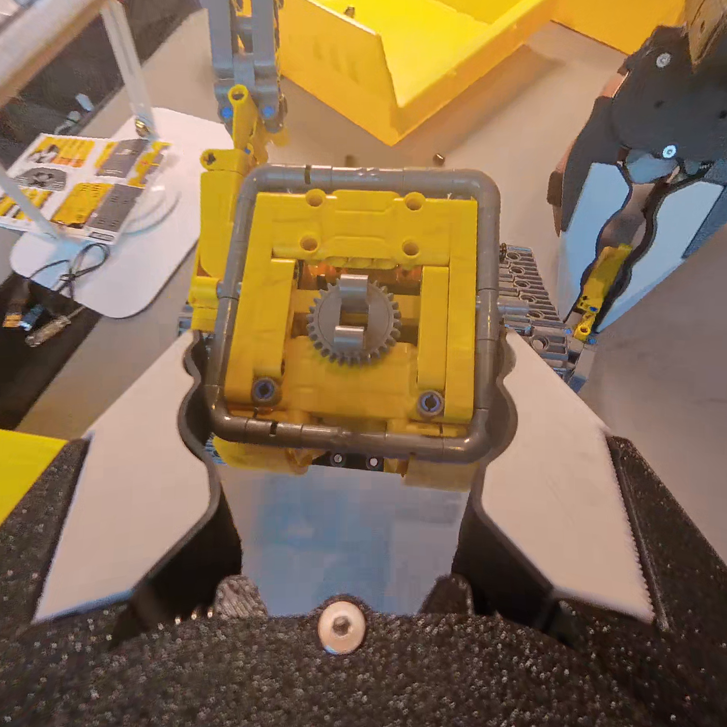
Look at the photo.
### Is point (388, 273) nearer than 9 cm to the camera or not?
No

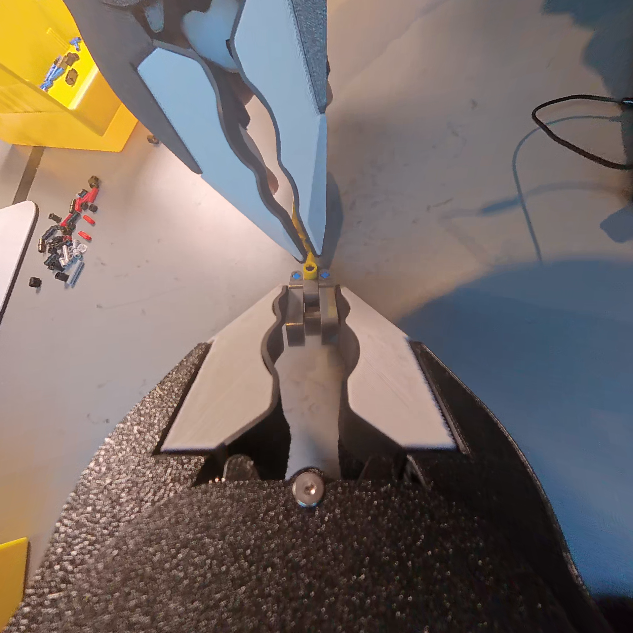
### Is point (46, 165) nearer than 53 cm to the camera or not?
Yes

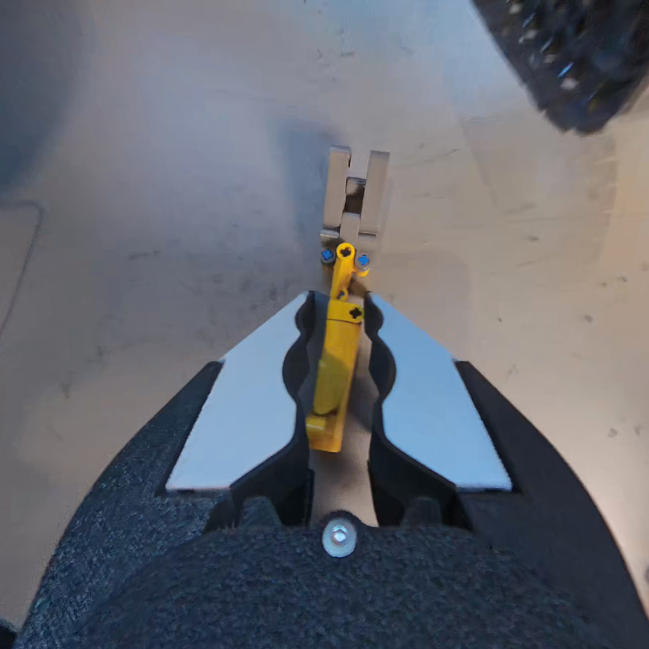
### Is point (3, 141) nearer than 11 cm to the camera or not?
No

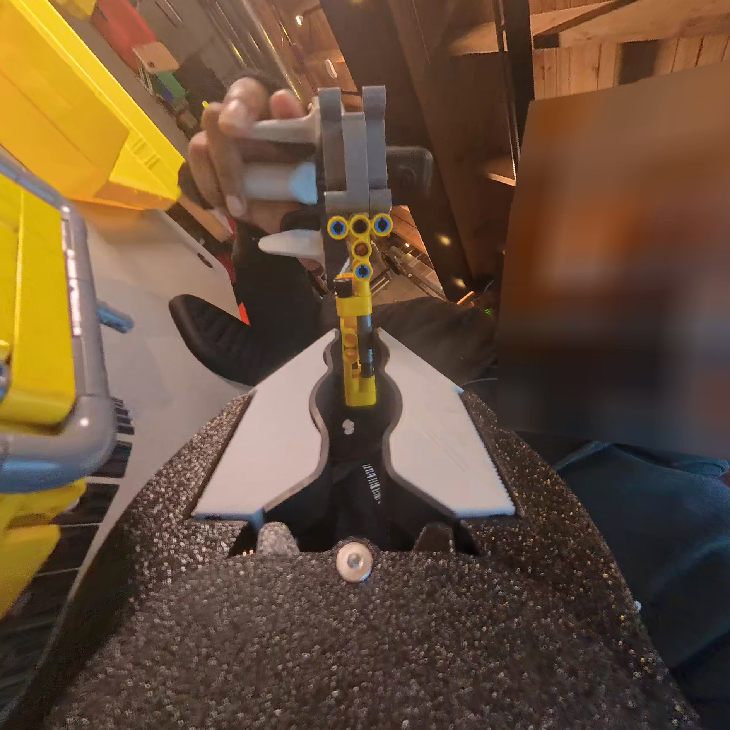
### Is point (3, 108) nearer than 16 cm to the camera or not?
No

